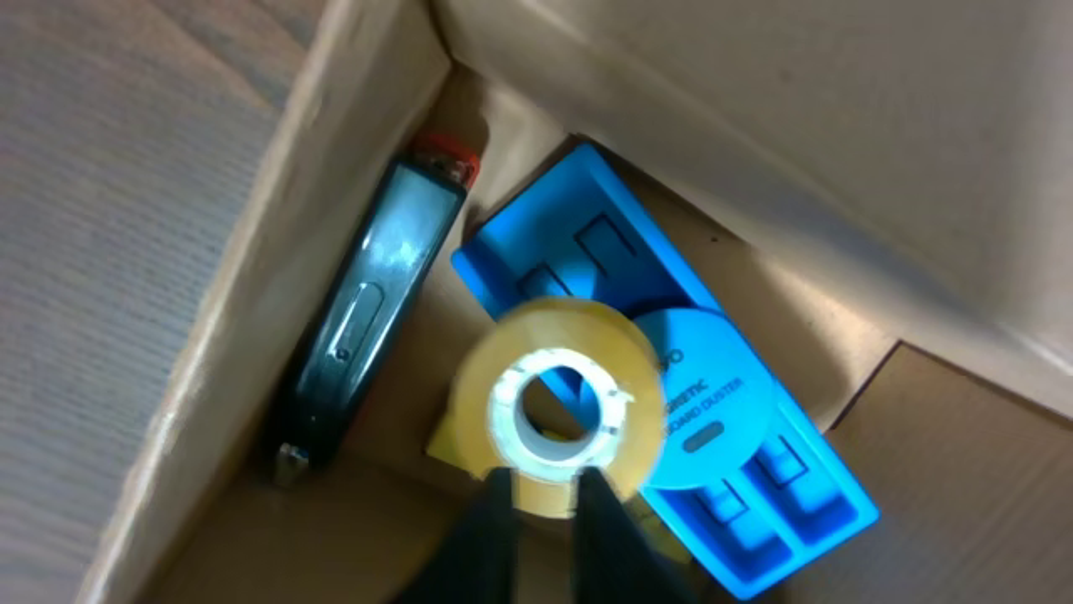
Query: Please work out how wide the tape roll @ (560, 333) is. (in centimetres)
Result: 5.0 centimetres.
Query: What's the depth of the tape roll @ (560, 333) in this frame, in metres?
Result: 0.125 metres.
